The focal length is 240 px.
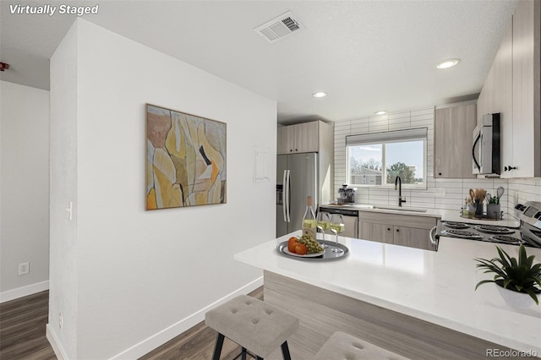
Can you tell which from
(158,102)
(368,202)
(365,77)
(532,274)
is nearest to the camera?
(532,274)

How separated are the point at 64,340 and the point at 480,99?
4433 mm

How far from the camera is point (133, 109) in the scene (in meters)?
1.88

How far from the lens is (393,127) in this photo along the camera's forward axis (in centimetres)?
394

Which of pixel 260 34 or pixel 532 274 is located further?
pixel 260 34

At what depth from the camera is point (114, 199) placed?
178 cm

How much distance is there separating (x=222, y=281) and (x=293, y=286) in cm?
133

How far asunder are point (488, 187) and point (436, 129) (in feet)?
3.28

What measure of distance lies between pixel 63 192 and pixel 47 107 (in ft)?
6.28

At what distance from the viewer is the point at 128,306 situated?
6.07 ft

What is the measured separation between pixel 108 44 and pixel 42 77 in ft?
4.78

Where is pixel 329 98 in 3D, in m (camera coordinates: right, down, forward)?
(0.79, -1.09, 3.24)

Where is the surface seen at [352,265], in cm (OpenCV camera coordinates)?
(43, 45, 126)

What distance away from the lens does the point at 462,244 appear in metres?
1.71

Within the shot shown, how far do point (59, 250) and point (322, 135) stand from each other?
3652 millimetres

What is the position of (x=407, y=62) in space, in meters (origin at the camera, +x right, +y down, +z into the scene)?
(1.25, -1.07, 2.21)

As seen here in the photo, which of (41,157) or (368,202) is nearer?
(41,157)

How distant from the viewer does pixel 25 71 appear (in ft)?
7.80

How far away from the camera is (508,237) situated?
1865 mm

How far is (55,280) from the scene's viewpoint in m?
1.97

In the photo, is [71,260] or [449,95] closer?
[71,260]

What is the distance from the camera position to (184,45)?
1.94 meters

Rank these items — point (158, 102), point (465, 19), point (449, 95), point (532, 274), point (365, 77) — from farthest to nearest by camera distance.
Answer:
point (449, 95) > point (365, 77) > point (158, 102) > point (465, 19) > point (532, 274)
